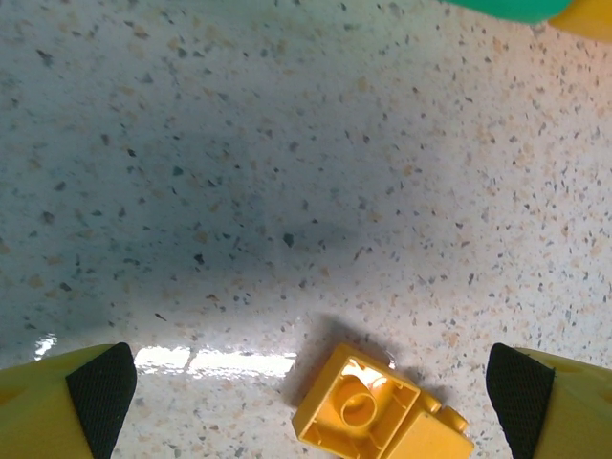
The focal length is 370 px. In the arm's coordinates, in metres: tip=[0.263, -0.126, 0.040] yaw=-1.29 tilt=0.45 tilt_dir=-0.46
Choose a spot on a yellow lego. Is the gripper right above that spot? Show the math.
Yellow lego: pixel (361, 411)
Where the gripper would land: (282, 320)
Offset right in the picture ~ 0.025 m
Offset up in the picture ~ -0.031 m
Picture right, in the arm's axes = (cos(yaw), sin(yaw)) = (cos(-1.29), sin(-1.29)) = (0.277, -0.961)
Picture up, in the arm's axes = (-sin(yaw), cos(yaw)) = (0.961, 0.277)
Move = offset right * picture right + offset up * picture up = 0.025 * (0.277, -0.961) + (-0.031) * (0.961, 0.277) = (-0.023, -0.033) m
New position = tip + move = (0.263, -0.126) + (-0.023, -0.033) = (0.240, -0.159) m
Distance to move = sqrt((-0.023)**2 + (-0.033)**2) = 0.040 m
Lined up (within 0.02 m)? 0.040 >= 0.02, so no
